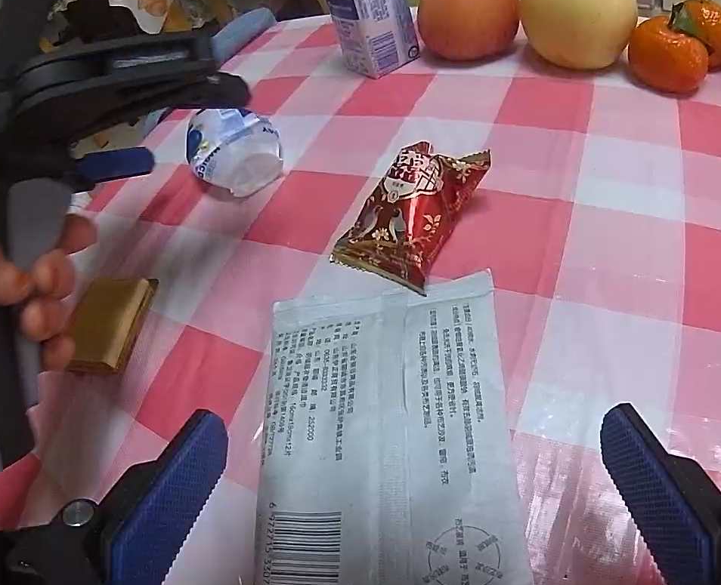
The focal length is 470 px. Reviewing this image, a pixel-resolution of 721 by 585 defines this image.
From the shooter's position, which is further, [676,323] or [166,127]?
[166,127]

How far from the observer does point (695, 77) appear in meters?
0.207

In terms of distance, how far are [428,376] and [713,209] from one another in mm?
160

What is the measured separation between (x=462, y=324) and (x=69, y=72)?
0.175 metres

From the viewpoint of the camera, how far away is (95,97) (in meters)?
0.139

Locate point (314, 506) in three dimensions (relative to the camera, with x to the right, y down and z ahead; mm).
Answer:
(-16, 69, 139)

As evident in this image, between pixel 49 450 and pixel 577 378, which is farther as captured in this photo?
pixel 49 450

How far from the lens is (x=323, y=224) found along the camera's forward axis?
24.1 centimetres

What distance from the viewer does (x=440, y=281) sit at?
19.8cm

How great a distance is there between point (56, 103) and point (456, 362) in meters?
0.170

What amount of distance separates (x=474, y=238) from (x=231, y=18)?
1.540 m

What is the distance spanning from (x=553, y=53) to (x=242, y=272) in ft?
0.774

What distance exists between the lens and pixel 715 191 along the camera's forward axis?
179 millimetres

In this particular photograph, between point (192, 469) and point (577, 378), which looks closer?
point (192, 469)

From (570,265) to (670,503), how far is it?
0.431ft

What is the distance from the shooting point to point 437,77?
11.76 inches

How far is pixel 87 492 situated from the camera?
0.188 m

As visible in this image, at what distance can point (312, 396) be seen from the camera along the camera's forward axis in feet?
0.557

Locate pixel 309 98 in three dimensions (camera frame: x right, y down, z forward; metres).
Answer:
(-0.041, -0.145, 0.329)

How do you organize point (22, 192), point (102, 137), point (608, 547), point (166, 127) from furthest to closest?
point (102, 137), point (166, 127), point (22, 192), point (608, 547)

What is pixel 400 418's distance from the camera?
15.2 centimetres

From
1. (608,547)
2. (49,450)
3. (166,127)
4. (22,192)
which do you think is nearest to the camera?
(608,547)

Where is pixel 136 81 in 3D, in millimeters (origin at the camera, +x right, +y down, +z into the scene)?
(-84, -75, 143)
